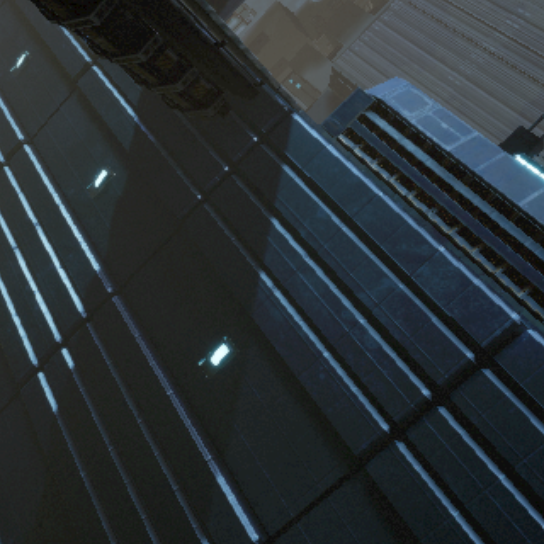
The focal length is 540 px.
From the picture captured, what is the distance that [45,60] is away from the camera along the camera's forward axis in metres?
15.5

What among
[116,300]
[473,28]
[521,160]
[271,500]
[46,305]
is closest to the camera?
[271,500]

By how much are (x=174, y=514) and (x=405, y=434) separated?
4.82 metres

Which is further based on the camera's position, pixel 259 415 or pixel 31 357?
pixel 31 357

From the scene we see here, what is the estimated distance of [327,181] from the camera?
11.2 metres

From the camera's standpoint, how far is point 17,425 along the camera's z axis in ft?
45.0

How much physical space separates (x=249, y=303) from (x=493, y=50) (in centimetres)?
1615

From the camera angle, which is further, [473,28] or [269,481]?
[473,28]

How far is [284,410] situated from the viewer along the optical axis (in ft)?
36.8

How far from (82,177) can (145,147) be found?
7.53 feet

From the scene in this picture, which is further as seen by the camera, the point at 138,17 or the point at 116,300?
the point at 116,300

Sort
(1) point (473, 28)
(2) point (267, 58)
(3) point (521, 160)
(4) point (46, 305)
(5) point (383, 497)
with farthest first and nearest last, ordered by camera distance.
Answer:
(2) point (267, 58)
(1) point (473, 28)
(4) point (46, 305)
(3) point (521, 160)
(5) point (383, 497)

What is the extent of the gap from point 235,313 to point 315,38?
73.7 feet

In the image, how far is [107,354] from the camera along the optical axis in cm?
1281

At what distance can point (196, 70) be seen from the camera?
34.1 feet

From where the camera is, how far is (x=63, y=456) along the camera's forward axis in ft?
41.9

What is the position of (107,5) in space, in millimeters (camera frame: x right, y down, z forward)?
(-2660, -4327, 7978)

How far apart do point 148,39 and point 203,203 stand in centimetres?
421

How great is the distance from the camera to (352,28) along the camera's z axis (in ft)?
88.3

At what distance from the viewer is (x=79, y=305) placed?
1330 cm

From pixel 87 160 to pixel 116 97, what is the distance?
192 cm

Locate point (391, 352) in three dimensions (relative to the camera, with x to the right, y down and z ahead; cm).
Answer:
(200, 130, 1043)

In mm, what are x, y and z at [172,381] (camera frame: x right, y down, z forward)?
(-2261, 2306, 12328)
